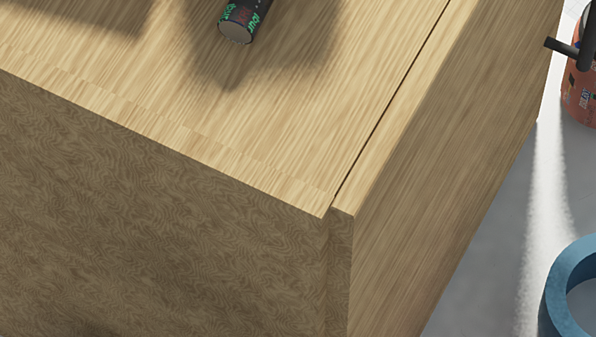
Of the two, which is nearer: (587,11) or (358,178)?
(358,178)

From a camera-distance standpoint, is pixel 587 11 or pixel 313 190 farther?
pixel 587 11

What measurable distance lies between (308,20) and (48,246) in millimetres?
268

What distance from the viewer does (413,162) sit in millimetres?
1060

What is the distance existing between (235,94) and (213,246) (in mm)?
105

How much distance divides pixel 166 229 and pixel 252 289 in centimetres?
6.0

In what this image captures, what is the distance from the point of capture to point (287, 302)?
108.2 cm

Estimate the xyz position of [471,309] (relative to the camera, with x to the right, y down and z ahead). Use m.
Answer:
(0.127, 0.104, 1.409)

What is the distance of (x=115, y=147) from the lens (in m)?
1.022

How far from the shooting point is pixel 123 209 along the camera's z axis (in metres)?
1.087

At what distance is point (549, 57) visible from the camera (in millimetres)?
1398

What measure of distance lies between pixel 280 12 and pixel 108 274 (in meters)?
0.240

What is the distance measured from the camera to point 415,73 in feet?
3.318

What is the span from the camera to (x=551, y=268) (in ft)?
4.500

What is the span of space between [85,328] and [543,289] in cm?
33.4

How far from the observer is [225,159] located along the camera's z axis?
0.986 m

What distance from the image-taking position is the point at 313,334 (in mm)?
1101

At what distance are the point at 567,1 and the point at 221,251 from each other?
4.289 feet

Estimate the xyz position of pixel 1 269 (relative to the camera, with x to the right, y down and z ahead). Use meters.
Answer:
(-0.198, 0.068, 1.278)

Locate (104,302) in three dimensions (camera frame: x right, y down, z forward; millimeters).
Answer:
(-124, 86, 1231)
